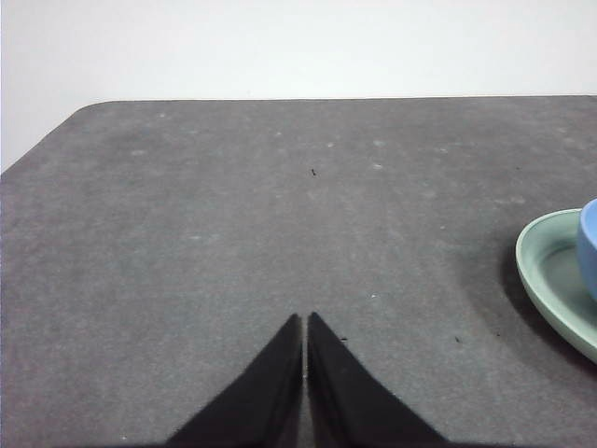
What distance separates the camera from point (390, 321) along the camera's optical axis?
285mm

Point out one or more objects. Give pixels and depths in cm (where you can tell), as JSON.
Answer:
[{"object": "bowl", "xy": [588, 246]}, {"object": "plate", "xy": [550, 281], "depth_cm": 31.2}]

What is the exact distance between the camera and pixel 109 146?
53.2 cm

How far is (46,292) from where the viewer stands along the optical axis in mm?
305

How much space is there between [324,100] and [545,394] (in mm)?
563

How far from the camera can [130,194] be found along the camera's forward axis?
0.427 meters

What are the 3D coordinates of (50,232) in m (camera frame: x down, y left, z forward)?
(0.007, 0.220, 0.368)

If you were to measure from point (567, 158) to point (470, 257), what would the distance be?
270mm

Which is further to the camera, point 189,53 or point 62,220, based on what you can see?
point 189,53

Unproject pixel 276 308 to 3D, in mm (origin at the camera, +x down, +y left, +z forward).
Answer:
(58, 20, 294)

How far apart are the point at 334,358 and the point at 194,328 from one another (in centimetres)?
20.5

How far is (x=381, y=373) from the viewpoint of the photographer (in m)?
0.250

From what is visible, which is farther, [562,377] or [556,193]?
[556,193]

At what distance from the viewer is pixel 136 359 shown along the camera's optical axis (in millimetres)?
257

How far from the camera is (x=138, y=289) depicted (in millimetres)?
309

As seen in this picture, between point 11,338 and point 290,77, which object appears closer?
point 11,338

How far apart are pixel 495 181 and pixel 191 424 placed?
458 millimetres

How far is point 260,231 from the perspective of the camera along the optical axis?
37.4 centimetres
